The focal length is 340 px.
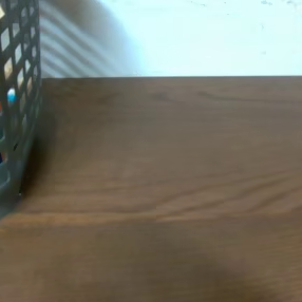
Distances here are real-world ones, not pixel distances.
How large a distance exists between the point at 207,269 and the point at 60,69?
0.446 m

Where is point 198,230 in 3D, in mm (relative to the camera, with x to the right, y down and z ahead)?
(45, 76, 326)

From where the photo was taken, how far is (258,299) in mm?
270

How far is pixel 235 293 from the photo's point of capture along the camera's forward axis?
27.3cm

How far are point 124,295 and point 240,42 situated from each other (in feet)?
1.616

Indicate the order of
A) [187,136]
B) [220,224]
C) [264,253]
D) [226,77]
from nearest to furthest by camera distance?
[264,253] → [220,224] → [187,136] → [226,77]

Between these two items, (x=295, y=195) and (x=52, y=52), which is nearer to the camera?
(x=295, y=195)

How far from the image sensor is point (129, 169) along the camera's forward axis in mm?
400

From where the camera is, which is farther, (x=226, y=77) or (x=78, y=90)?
(x=226, y=77)

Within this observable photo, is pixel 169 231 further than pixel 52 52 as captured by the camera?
No

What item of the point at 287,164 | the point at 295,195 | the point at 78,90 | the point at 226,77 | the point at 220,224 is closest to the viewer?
the point at 220,224

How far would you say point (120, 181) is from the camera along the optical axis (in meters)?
0.381

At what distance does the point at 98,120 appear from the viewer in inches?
19.42

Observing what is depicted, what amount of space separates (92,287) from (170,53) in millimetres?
445

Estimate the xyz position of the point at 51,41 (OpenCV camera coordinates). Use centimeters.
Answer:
(-16.7, -18.2, 57.4)

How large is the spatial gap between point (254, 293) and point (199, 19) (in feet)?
1.490

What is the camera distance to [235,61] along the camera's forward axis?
63.0 centimetres

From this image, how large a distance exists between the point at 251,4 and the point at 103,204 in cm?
43.3

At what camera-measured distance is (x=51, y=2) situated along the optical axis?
1.767ft

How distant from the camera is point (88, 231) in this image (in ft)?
1.051

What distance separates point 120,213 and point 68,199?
0.195 ft

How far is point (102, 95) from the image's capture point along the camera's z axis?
55.9cm

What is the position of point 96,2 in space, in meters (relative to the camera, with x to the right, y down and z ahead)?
(-0.086, -0.236, 0.546)
